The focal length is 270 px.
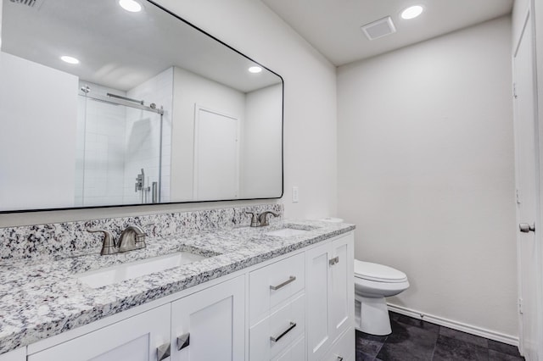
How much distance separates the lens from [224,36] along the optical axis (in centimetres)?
162

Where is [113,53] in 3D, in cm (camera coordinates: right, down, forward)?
(-66, -53, 112)

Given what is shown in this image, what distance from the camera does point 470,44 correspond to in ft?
7.12

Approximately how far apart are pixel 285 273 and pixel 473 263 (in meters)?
1.84

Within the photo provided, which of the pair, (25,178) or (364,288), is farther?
(364,288)

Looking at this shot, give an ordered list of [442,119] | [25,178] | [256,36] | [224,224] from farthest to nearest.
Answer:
[442,119], [256,36], [224,224], [25,178]

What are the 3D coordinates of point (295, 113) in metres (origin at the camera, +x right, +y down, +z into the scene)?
(0.20, -0.56, 2.22)

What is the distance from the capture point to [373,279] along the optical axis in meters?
2.00

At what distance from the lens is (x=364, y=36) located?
7.54 feet

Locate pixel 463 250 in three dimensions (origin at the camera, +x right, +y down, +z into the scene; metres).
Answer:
(1.54, 0.56, 2.15)

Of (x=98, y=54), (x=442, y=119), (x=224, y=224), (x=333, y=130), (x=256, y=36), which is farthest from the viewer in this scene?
(x=333, y=130)

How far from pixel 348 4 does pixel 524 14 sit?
1.01 meters

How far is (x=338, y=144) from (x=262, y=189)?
4.36ft

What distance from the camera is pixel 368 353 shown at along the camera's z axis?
184 cm

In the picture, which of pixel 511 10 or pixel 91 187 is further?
pixel 511 10

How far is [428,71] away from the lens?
2.34 meters

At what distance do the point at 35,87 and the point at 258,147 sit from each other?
46.2 inches

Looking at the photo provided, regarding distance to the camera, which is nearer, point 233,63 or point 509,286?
point 233,63

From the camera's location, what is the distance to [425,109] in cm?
234

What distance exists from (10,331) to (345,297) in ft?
5.03

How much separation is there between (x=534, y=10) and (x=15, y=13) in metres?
2.13

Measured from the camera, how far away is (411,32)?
2246 millimetres

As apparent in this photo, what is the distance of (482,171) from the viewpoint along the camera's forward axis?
209cm
